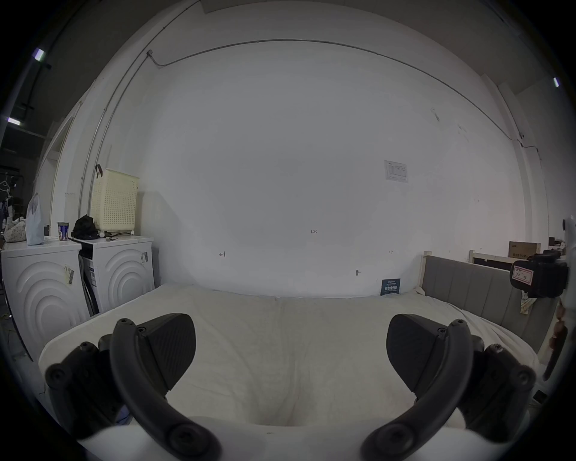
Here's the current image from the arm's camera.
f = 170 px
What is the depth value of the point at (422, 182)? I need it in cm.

114.2

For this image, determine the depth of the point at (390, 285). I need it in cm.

114.7

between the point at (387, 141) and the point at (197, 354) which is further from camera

point at (387, 141)

